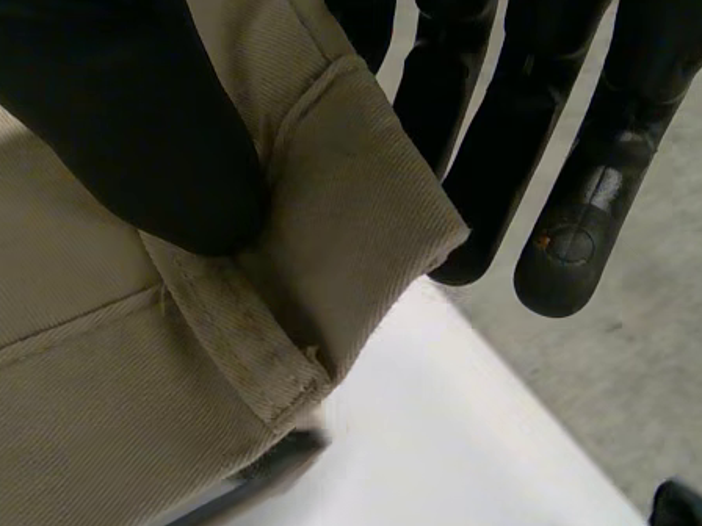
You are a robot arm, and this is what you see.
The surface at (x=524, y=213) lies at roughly 61.0 cm from the camera.
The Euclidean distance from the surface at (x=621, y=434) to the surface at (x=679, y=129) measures 29.8 cm.
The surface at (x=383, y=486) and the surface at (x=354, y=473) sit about 2.0 cm from each other.
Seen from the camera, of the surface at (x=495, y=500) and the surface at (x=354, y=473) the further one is the surface at (x=495, y=500).
